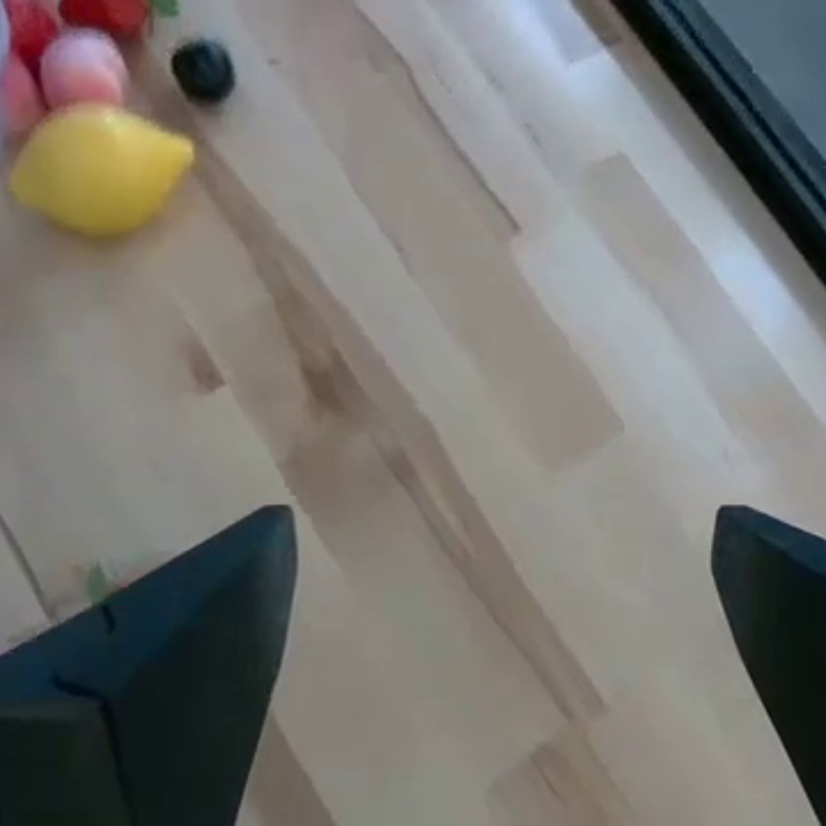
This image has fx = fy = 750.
[request] Holding the camera still, in which sideways direction must the lemon be moved to be centred in the image?
[reply] right
[request] Are the jaws located left of the dark berry in this frame? True or false?
[reply] false
[request] As seen in this image, should the gripper go up or down to move toward the lemon?
[reply] up
